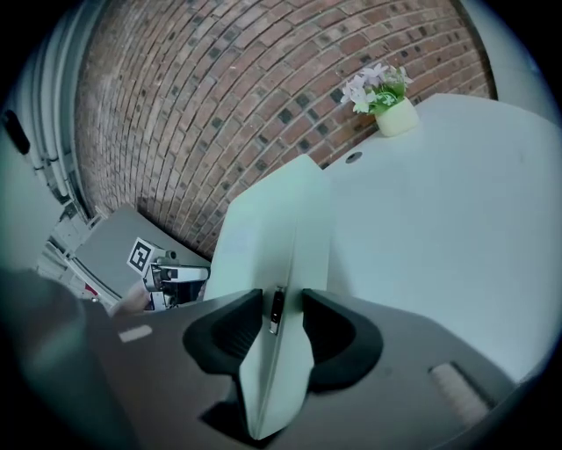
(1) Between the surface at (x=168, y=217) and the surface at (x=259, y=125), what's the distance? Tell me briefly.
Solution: 81.8 centimetres
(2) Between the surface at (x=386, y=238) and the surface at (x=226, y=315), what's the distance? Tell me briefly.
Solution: 23.1 centimetres
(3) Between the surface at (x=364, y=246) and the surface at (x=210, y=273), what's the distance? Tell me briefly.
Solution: 28.3 centimetres
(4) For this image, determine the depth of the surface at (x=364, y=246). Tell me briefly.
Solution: Maybe 20.0 centimetres.
